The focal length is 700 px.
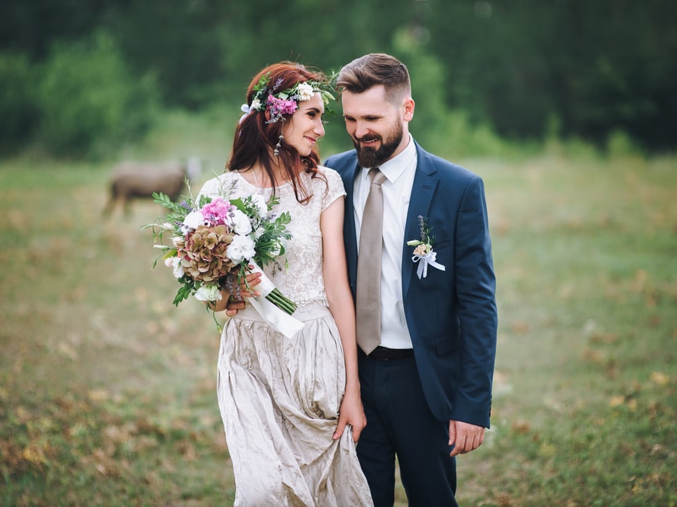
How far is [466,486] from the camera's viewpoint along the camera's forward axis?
16.2 ft

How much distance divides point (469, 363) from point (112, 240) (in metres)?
10.1

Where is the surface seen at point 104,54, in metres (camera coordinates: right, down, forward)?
(-8.55, -7.27, 25.44)

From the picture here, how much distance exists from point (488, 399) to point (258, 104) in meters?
1.84

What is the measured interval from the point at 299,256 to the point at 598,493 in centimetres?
270

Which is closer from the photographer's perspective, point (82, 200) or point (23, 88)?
point (82, 200)

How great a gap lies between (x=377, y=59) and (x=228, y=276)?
1.28 metres

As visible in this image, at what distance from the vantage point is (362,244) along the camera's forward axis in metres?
3.47

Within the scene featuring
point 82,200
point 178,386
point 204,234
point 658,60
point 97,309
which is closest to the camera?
point 204,234

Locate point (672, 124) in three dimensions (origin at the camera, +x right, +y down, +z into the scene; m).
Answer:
(13.26, -5.13, 27.80)

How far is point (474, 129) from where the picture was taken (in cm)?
3262

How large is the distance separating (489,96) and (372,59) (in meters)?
33.9

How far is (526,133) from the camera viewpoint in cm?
3516

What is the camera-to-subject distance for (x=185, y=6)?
121ft

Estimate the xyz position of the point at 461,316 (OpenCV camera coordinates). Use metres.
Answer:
(0.60, 0.31, 3.41)

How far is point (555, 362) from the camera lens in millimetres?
7177

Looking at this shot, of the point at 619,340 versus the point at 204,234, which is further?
the point at 619,340

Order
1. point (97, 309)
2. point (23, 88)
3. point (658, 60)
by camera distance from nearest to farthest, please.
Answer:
1. point (97, 309)
2. point (23, 88)
3. point (658, 60)

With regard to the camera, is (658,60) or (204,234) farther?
(658,60)

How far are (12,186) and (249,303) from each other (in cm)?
1491

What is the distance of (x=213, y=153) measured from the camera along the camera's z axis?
25327mm

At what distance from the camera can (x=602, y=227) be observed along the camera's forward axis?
1319 cm

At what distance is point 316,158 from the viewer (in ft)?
12.0
